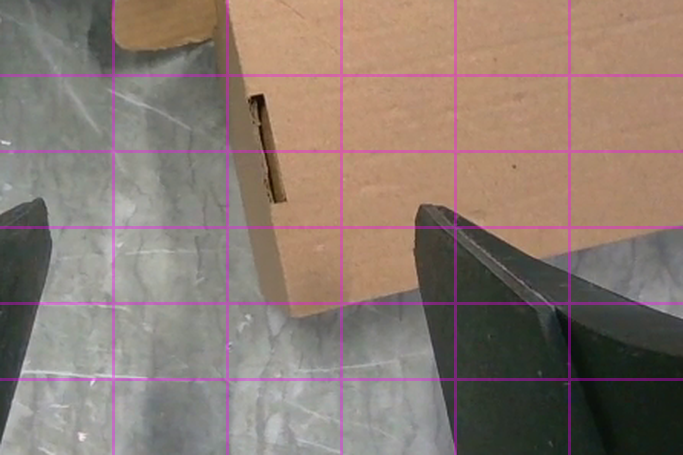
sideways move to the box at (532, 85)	right by 8.5 centimeters
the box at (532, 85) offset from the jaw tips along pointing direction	5.4 centimeters
